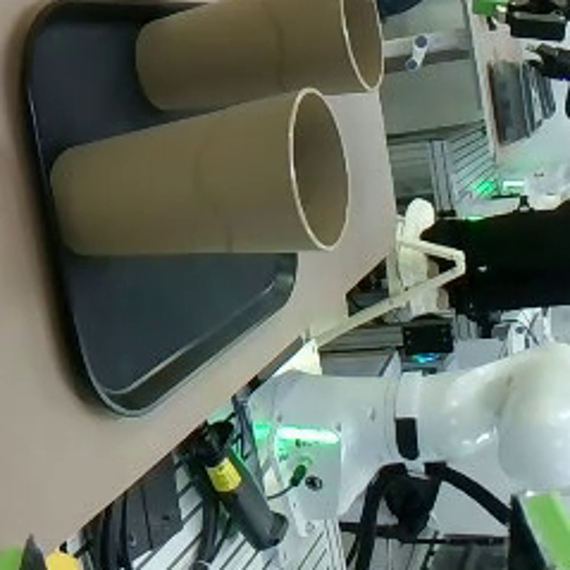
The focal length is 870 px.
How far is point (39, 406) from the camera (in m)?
0.45
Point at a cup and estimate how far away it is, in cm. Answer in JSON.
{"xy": [294, 34], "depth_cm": 51.9}
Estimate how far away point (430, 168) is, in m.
2.33
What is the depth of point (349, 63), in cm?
51.3
